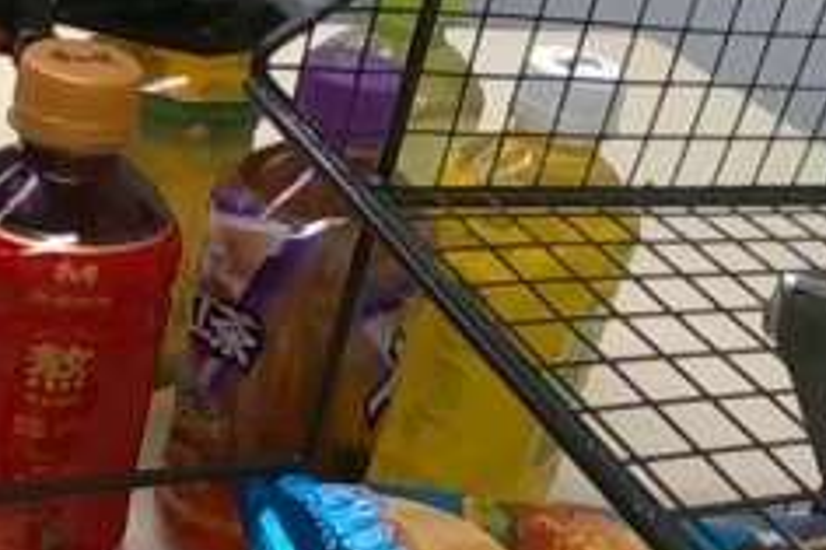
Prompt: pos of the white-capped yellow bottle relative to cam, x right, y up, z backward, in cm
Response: 8.7, -1.3, -36.1

